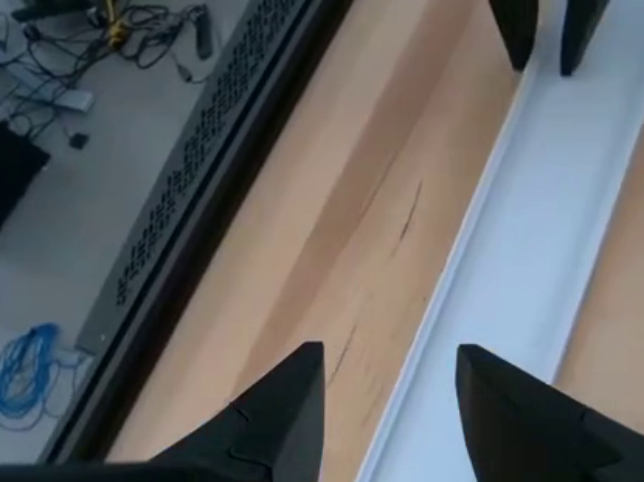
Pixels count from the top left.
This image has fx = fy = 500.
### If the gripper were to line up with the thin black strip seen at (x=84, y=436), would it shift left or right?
left

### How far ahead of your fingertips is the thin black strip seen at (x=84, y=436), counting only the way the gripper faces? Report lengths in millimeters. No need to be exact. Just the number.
107

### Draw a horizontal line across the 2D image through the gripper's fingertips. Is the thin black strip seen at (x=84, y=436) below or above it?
below

